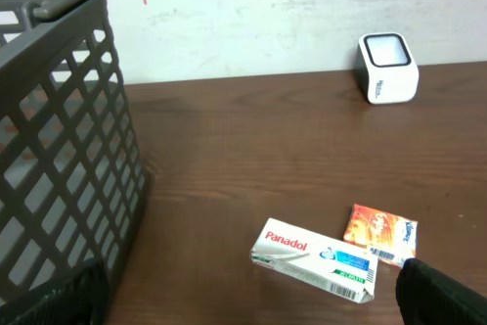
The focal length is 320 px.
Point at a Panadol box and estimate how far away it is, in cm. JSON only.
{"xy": [322, 260], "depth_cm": 33.2}
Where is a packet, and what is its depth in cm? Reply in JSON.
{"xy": [380, 231], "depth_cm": 35.0}
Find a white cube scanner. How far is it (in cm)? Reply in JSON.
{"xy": [384, 66], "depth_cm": 54.1}
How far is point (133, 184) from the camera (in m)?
0.367
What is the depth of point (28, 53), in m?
0.171
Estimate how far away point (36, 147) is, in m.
0.198
